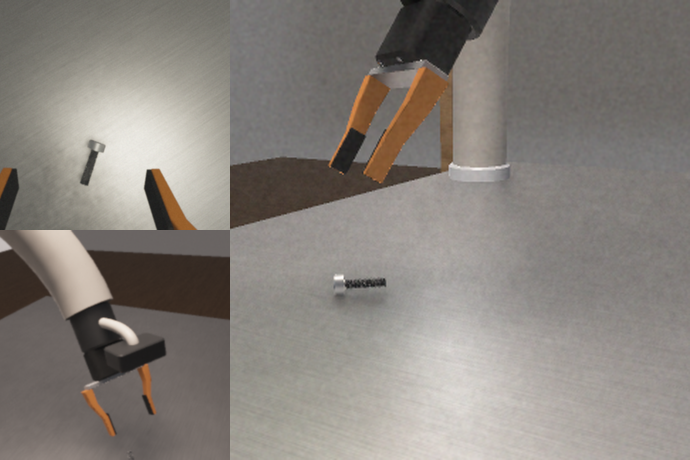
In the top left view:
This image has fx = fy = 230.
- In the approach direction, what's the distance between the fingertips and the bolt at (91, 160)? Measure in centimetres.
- The bolt at (91, 160): 6 cm.
